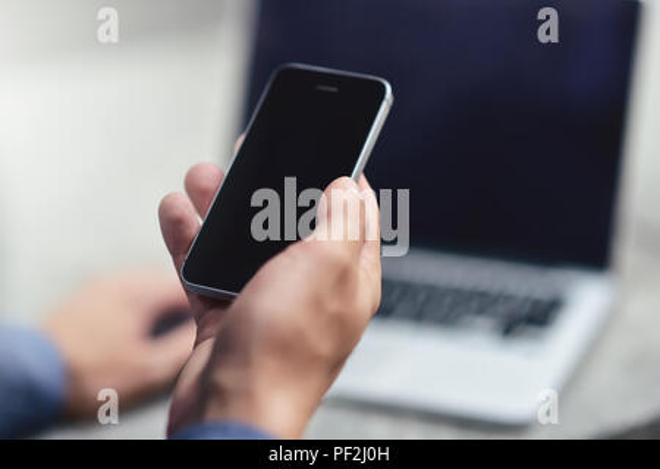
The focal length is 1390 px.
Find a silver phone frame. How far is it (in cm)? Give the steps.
Location: (355, 172)
Endpoints: (185, 286), (370, 75)
Size in pixels = √((370 − 185)² + (286 − 75)²) = 281 px
Physical size ≈ 13.7 cm
Depth = focal length × physical size ÷ size in pixels = 1390 × 13.7 ÷ 281 = 67.8 cm
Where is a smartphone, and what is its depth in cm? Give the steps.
Location: (280, 159)
Endpoints: (192, 290), (357, 74)
Size in pixels = √((357 − 192)² + (290 − 74)²) = 272 px
Physical size ≈ 13.0 cm
Depth = focal length × physical size ÷ size in pixels = 1390 × 13.0 ÷ 272 = 66.4 cm
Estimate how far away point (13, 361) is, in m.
0.98
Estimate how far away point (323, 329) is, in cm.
57.8
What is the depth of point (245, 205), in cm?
64.9
